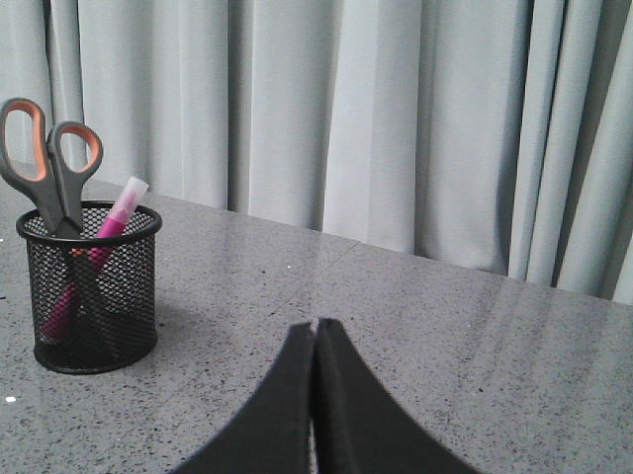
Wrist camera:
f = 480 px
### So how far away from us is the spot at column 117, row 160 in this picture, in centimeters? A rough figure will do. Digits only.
78

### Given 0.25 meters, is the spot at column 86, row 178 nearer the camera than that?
no

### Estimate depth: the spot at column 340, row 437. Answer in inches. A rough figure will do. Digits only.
3

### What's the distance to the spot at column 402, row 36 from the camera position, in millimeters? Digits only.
567

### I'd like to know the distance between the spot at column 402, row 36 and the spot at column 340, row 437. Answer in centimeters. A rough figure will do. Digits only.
57

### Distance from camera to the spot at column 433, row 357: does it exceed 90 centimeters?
no

